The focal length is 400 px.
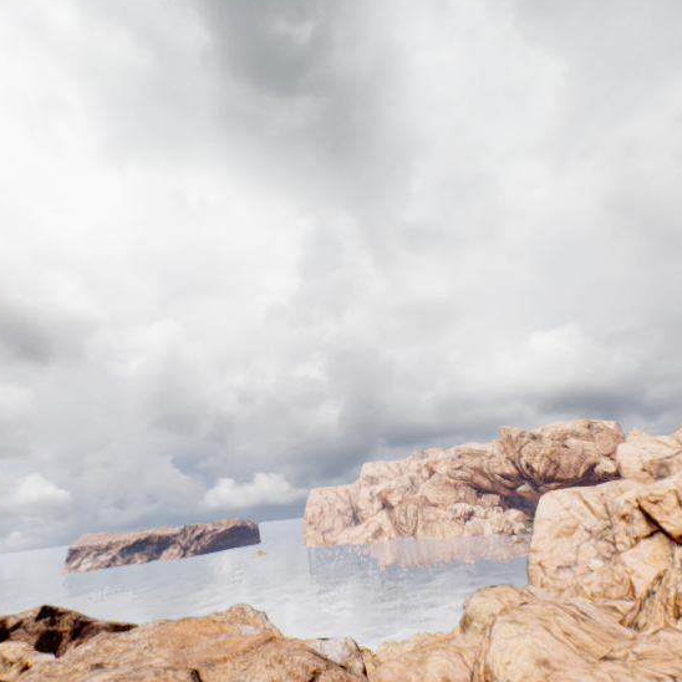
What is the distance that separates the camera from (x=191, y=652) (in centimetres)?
3616

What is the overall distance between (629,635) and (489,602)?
2110 centimetres

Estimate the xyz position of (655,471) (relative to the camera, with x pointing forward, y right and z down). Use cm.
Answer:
(7934, 6045, 2539)

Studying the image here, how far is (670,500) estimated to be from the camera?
66.4 metres

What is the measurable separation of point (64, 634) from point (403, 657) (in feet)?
216

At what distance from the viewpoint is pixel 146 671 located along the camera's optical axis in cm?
2864

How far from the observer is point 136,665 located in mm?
34569

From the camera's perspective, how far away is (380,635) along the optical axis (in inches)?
2686

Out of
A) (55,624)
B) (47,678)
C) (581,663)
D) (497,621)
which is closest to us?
(581,663)

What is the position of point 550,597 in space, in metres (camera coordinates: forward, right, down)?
(57.34, 29.50, 36.62)

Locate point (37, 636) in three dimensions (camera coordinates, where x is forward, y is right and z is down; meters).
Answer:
(65.05, -51.77, 50.45)

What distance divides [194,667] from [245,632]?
12.2 metres

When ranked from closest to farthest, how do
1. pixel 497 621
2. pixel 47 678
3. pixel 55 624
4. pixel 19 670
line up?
pixel 497 621 < pixel 47 678 < pixel 19 670 < pixel 55 624

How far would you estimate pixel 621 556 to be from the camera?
68.4 m

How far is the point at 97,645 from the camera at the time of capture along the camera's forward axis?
142 ft

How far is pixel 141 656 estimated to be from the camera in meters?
35.9

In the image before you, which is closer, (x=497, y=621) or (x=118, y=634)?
(x=497, y=621)

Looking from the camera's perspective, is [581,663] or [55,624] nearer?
[581,663]

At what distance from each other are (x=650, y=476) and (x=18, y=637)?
117 meters

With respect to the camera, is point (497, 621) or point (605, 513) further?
point (605, 513)

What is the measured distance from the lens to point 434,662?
1477 inches

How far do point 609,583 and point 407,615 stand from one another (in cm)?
3571

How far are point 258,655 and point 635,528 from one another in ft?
228
